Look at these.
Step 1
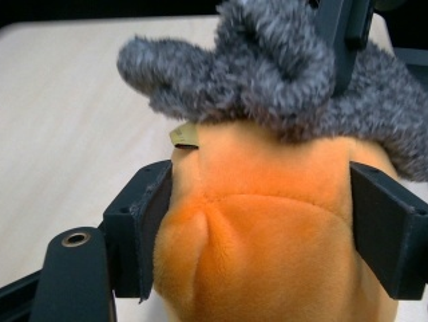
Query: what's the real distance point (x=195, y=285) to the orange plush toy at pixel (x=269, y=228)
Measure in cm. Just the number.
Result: 2.9
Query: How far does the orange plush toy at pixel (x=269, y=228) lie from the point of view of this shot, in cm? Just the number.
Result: 9.4
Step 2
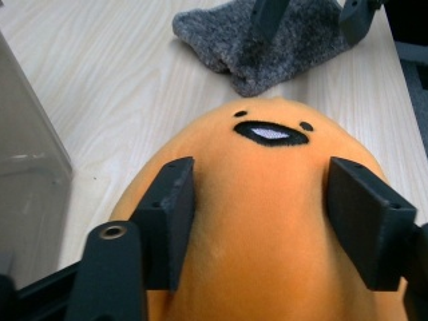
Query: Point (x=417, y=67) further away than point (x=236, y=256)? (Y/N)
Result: Y
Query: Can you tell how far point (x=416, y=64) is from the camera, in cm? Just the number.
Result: 129.1
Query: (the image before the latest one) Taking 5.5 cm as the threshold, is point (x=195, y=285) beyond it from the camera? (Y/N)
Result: Y
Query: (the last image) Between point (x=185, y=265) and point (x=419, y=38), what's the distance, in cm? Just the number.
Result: 137.7
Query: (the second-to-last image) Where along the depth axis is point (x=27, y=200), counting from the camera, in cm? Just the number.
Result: 25.7
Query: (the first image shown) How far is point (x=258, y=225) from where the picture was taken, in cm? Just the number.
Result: 9.4
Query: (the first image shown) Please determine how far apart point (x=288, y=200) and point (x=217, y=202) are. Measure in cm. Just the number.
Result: 2.4
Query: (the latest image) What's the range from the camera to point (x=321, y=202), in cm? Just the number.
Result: 9.2
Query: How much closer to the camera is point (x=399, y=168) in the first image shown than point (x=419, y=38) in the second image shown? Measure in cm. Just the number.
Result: 95.2
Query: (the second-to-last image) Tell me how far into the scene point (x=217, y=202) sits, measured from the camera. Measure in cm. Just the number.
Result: 9.9
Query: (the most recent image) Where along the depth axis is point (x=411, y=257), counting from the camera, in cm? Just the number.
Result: 6.5
